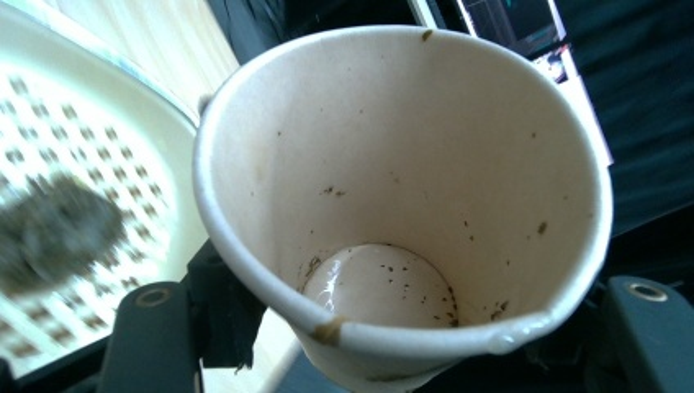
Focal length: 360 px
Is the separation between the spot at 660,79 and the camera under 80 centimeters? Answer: no
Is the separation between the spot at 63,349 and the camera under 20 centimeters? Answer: yes
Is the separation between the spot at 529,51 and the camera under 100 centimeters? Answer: no
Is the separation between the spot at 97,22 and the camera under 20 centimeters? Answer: no
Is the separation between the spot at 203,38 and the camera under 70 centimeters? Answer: yes
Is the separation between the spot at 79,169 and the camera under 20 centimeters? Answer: yes
